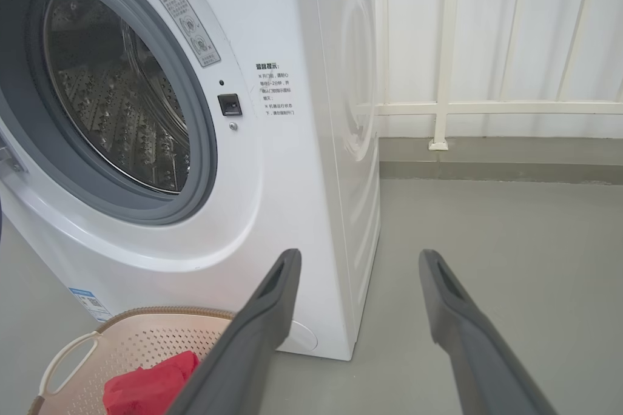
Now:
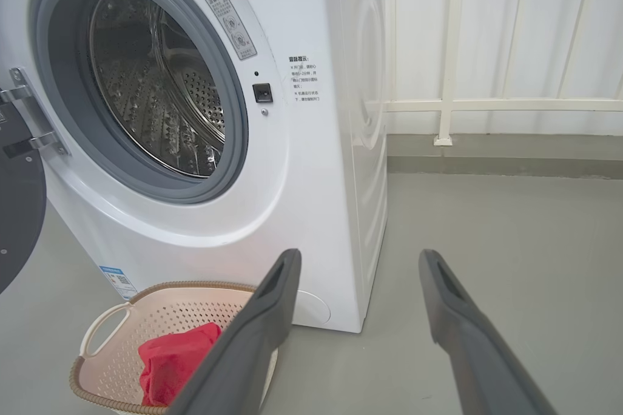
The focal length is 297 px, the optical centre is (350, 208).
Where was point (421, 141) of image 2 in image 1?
[416, 145]
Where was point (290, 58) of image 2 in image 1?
[257, 65]
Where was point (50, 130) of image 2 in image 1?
[2, 145]
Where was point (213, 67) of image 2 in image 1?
[173, 75]
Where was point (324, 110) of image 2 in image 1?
[300, 124]
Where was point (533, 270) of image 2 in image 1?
[535, 285]
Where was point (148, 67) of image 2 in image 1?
[119, 72]
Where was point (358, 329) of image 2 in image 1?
[348, 356]
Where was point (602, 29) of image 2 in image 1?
[602, 28]
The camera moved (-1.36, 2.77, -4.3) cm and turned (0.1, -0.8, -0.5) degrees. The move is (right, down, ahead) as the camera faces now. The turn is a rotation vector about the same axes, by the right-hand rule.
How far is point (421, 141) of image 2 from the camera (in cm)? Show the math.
Match in image 1: (416, 145)
Lens distortion: small
With the camera's turn undone = (416, 145) rotated by (-0.1, 0.8, 0.5) degrees = (421, 146)
Parallax in y = 146 - 141 = 5 px, too small to triangulate
Estimated depth ~ 109.5 cm
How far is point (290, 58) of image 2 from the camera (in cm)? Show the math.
Match in image 1: (257, 65)
Lens distortion: small
With the camera's turn undone = (257, 65) rotated by (-0.1, 0.8, 0.5) degrees = (263, 65)
Parallax in x = 263 - 290 = -27 px
Pixels from centre = 263 - 350 = -87 px
Depth = (focal length * move right - pixels from centre * move ahead) / parallax = (297 * (-1.36) - (-87) * (-4.3)) / (-27) = (-403.92 - 374.1) / (-27) = -778.02 / (-27) = 28.8 cm
